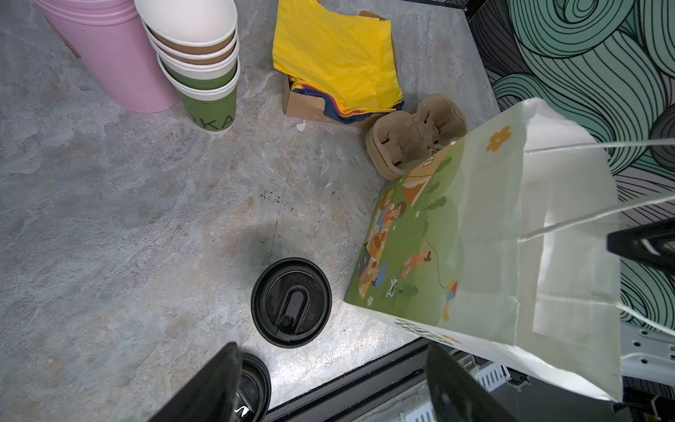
Q: What is the lateral distance, with direction, from the gripper tips to the black lid at (291, 299)? (Unit: cm) Use signs: + is right.
A: -4.3
Q: What is the lateral distance, with direction, from the gripper tips to the green cup at (209, 104)? (Unit: cm) Positive means right.
A: -15.7
Q: What advance is still needed to bring the fingertips level with the green cup at (209, 104)? (Unit: cm)
A: 26.7
Q: In the direction the gripper is pointing, how far off is the black lid at (291, 299)? (Unit: cm)
A: 12.3
Q: In its own camera frame, must the tool tip rise or drop to point straight at the green cup at (209, 104)?
A: up
